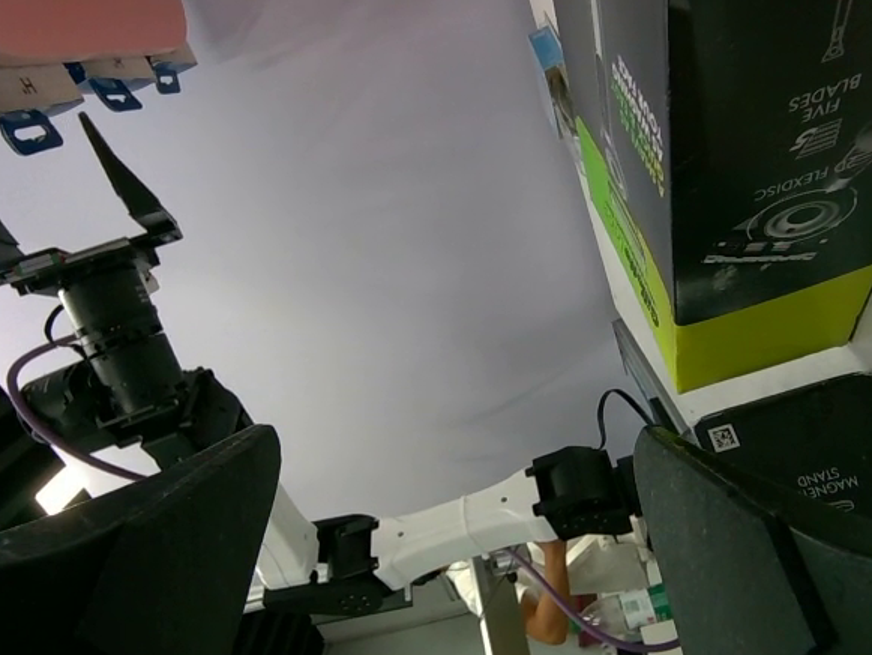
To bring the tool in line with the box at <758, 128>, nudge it right.
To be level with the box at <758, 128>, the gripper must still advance 0.017 meters.
